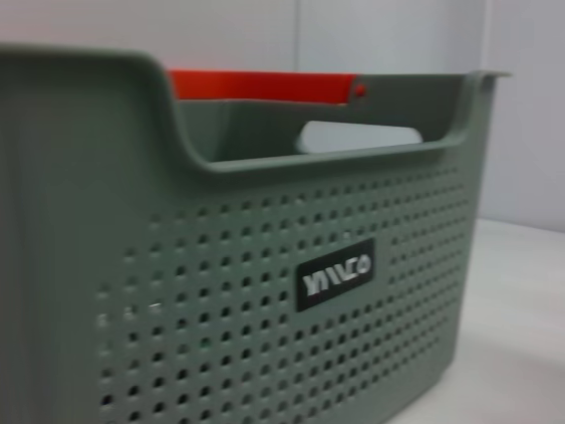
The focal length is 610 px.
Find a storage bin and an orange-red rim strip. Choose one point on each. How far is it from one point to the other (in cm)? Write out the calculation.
Storage bin: at (225, 333), depth ≈ 23.7 cm
Orange-red rim strip: at (264, 84), depth ≈ 51.3 cm
Offset across the image ≈ 17.1 cm
Depth offset = 51.3 − 23.7 = 27.6 cm
Straight-line distance = √(offset across the image² + depth offset²) = √(17.1² + 27.6²) = 32.5 cm
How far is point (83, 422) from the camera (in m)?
0.20
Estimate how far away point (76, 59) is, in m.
0.17
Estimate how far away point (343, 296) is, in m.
0.28
